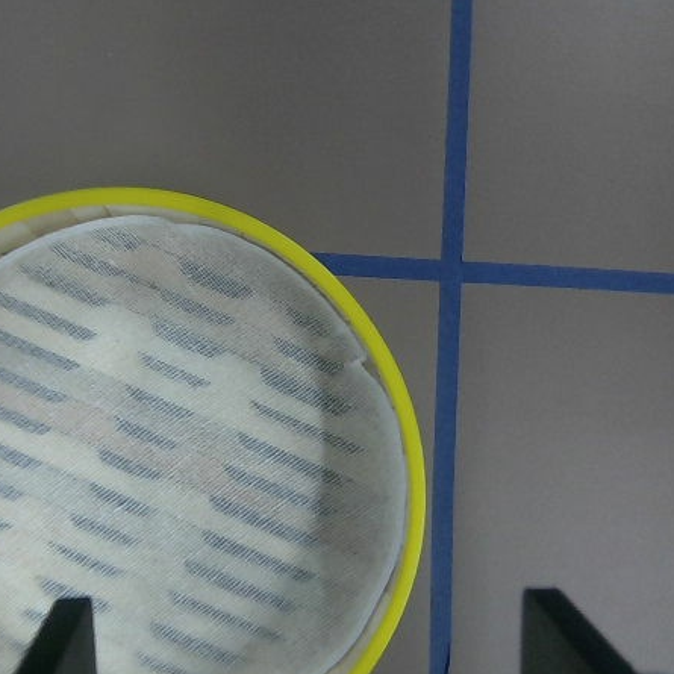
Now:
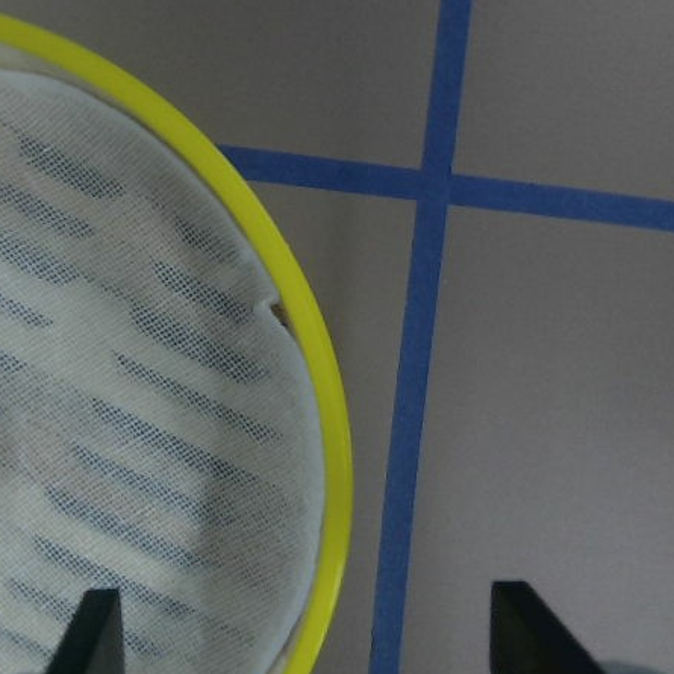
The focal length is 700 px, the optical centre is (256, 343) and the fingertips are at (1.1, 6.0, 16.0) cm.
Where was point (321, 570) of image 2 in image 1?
[410, 532]
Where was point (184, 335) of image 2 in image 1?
[297, 386]
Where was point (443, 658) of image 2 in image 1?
[482, 604]
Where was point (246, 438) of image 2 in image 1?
[343, 452]
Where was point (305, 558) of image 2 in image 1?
[393, 529]
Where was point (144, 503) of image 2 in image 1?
[277, 502]
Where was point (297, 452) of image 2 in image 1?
[380, 459]
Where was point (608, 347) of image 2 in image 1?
[583, 374]
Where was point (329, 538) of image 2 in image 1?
[413, 513]
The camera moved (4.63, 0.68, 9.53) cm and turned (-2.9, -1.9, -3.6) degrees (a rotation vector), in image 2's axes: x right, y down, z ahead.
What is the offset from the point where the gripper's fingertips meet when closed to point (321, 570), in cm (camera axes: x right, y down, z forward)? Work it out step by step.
Match in image 1: (410, 532)
Lens distortion: small
Corrected for the turn = (410, 532) rotated by (2.9, 1.9, 3.6) degrees = (421, 506)
Shift in x = 421 - 321 = 100 px
Pixels from centre = 421 - 256 = 165 px
Depth = (focal length * move right - pixels from centre * move ahead) / shift = (700 * 4.63 - 165 * 9.53) / 100 = (3241 - 1572.45) / 100 = 1668.55 / 100 = 16.7 cm
Right of the camera = (x - centre x) * depth / focal length = (321 - 256) * 16.7 / 700 = 1.6 cm
Down from the camera = (y - centre y) * depth / focal length = (570 - 343) * 16.7 / 700 = 5.4 cm
Offset = (right, down, depth) - fingertips = (1.6, 5.4, 16.7) - (1.1, 6.0, 16.0) = (0.5, -0.6, 0.7) cm
Between the fingers? maybe
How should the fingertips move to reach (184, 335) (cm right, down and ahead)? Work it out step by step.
Match in image 1: (297, 386)
Lens distortion: small
Corrected for the turn = (297, 386) rotated by (2.9, 1.9, 3.6) degrees = (319, 354)
Shift in x = 319 - 184 = 135 px
Pixels from centre = 319 - 256 = 63 px
Depth = (focal length * move right - pixels from centre * move ahead) / shift = (700 * 4.63 - 63 * 9.53) / 135 = (3241 - 600.39) / 135 = 2640.61 / 135 = 19.6 cm
Right of the camera = (x - centre x) * depth / focal length = (184 - 256) * 19.6 / 700 = -2.0 cm
Down from the camera = (y - centre y) * depth / focal length = (335 - 343) * 19.6 / 700 = -0.2 cm
Offset = (right, down, depth) - fingertips = (-2.0, -0.2, 19.6) - (1.1, 6.0, 16.0) = (-3.1, -6.2, 3.6) cm
Between the fingers? no
